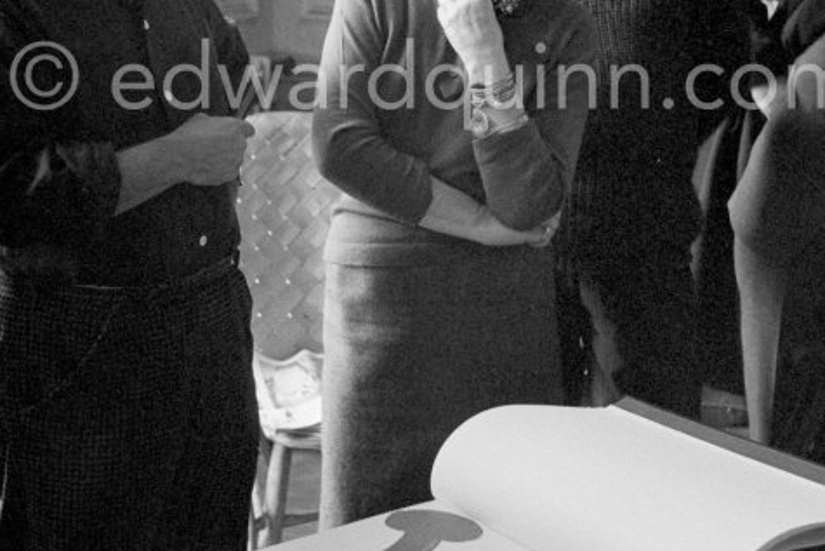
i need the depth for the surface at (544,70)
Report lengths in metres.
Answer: 2.83 m.
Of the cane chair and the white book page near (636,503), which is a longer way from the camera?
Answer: The cane chair.
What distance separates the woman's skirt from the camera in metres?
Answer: 2.77 m.
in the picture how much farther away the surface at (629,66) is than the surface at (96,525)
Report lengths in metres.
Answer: 0.51 m.
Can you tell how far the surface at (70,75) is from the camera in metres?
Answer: 2.54 m.
